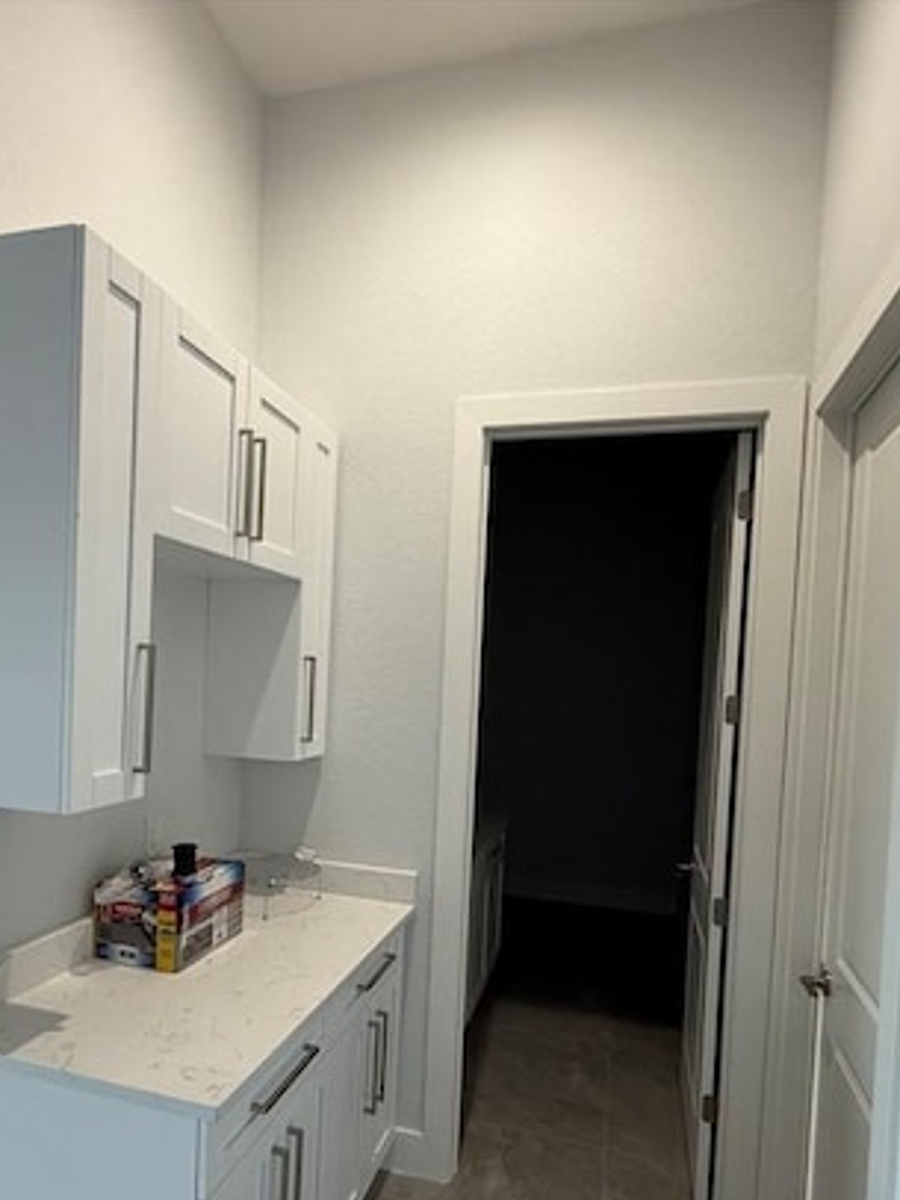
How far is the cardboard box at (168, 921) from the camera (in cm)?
184.3
